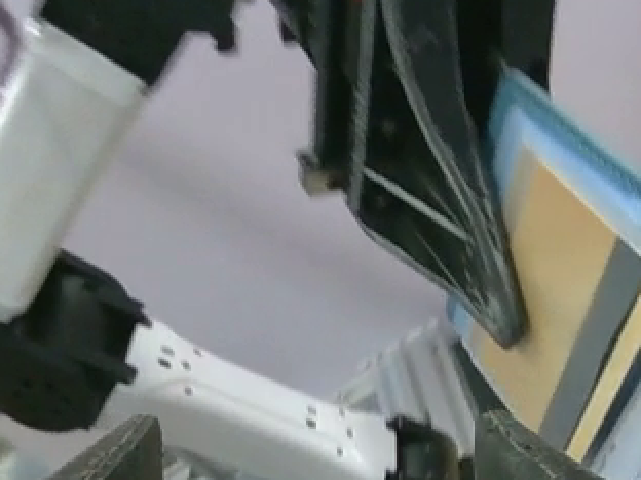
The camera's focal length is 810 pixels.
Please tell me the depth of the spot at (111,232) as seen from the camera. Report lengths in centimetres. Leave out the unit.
77.2
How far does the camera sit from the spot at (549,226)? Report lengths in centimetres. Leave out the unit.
22.6
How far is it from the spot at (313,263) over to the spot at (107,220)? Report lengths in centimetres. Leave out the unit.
20.1
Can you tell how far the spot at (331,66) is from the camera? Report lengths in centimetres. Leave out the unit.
27.2
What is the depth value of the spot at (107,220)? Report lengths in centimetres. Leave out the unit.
76.5
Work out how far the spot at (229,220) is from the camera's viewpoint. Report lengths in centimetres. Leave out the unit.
77.2
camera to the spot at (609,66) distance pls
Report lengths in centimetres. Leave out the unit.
72.0
